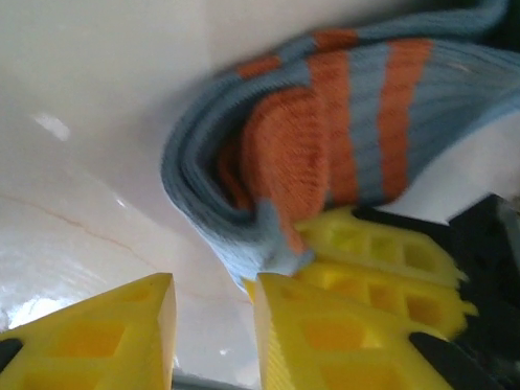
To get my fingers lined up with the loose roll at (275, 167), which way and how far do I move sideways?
16 millimetres to the right
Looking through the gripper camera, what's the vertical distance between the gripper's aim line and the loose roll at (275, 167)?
18 millimetres up
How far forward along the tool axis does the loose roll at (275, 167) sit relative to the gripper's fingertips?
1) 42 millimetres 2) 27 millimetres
2
